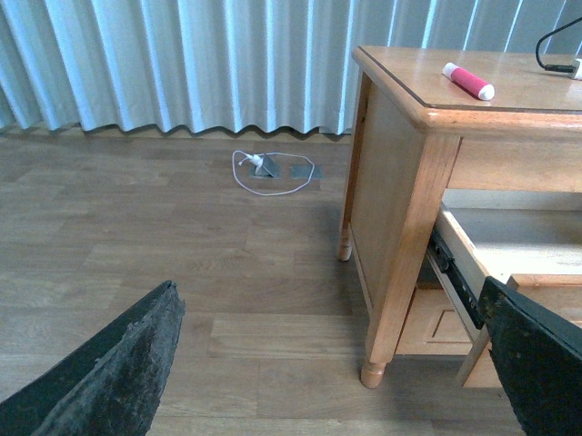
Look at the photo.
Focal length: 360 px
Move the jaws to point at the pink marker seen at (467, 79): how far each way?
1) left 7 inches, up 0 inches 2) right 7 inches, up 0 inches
2
